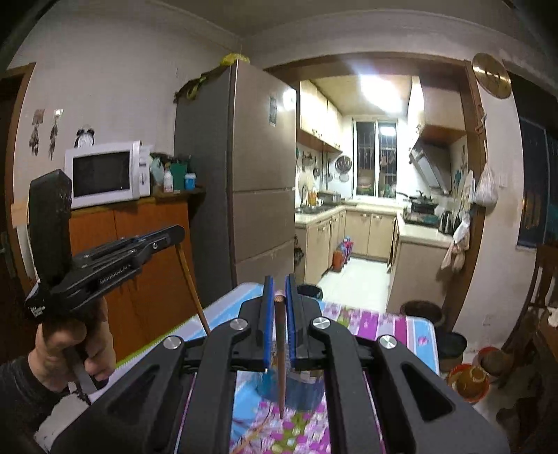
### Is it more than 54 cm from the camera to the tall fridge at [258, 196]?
yes

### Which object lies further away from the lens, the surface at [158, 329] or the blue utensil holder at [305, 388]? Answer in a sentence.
The surface at [158, 329] is further away.

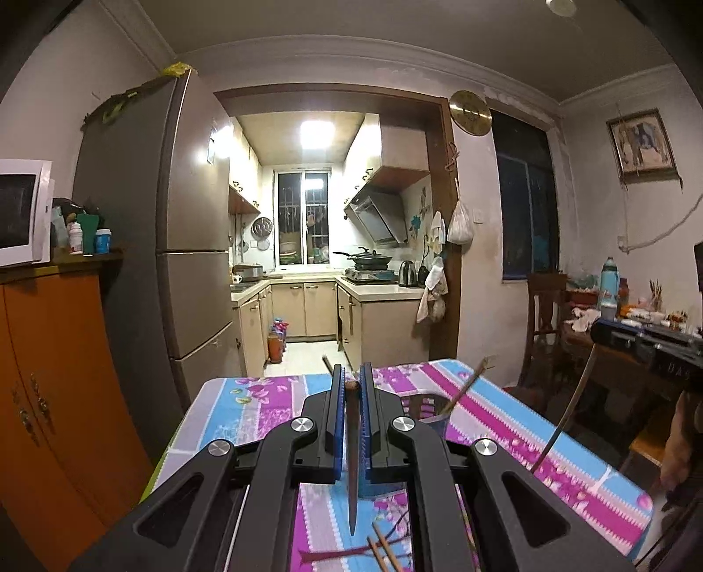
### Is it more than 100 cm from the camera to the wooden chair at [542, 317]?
yes

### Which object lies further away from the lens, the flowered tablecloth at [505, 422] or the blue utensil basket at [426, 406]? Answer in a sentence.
The flowered tablecloth is further away.

